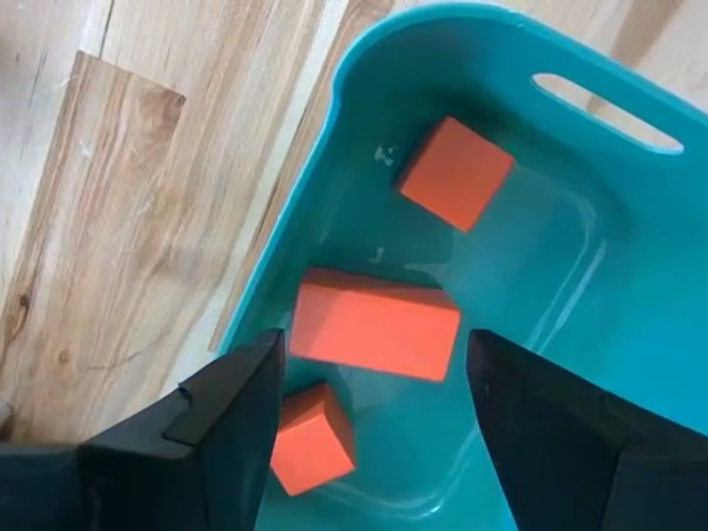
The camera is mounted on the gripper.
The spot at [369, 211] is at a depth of 0.198m.
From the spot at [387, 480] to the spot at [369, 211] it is 0.133m.
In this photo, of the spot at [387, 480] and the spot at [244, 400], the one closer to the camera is the spot at [244, 400].
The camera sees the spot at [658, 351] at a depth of 0.176m.
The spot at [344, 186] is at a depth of 0.194m.
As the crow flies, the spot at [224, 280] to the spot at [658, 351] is 0.174m.
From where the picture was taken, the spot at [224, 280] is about 0.210m away.
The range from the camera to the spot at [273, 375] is 0.088m.
